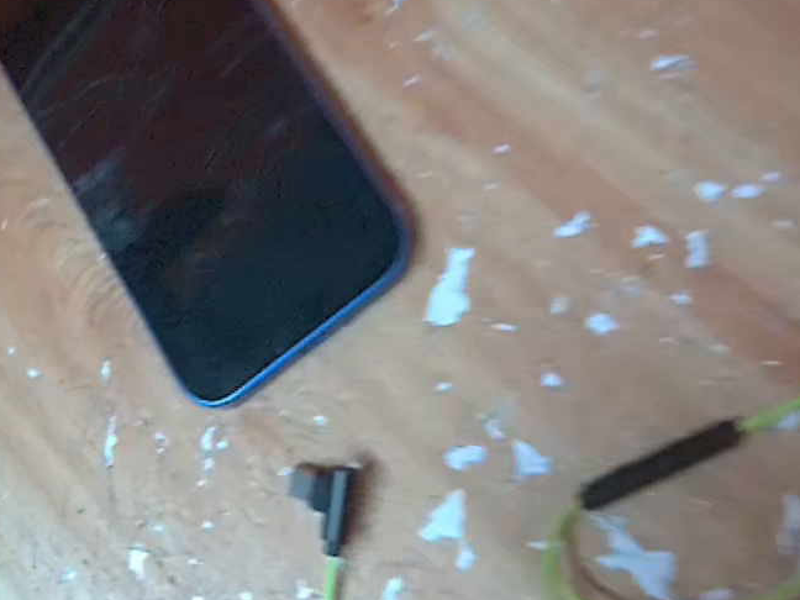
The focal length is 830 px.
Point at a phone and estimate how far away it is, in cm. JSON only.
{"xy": [247, 217], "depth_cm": 21.7}
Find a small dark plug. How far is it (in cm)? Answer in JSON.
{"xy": [321, 484], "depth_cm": 20.2}
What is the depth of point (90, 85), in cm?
23.2
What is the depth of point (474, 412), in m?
0.20
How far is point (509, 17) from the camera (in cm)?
21.4
